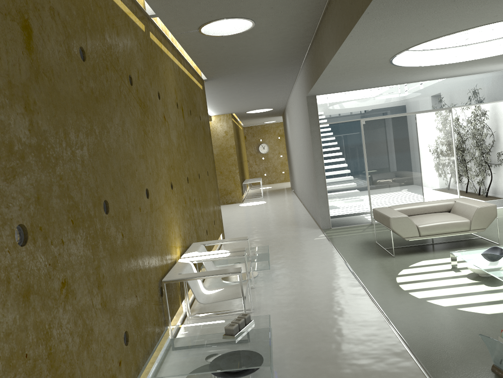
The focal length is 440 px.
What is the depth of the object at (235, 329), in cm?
346.9
